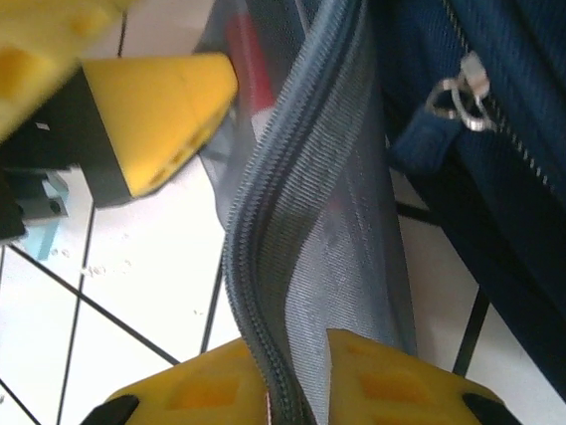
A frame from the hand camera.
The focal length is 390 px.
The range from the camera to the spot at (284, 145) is seventy-six millimetres.
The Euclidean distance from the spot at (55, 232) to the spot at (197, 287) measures one hundred twenty-four millimetres.
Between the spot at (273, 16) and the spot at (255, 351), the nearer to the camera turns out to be the spot at (255, 351).
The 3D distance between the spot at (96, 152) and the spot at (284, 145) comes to one hundred seven millimetres.
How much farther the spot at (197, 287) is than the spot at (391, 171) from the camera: fifty millimetres.
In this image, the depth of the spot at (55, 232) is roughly two hundred forty-five millimetres.
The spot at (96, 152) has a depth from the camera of one hundred fifty-three millimetres.
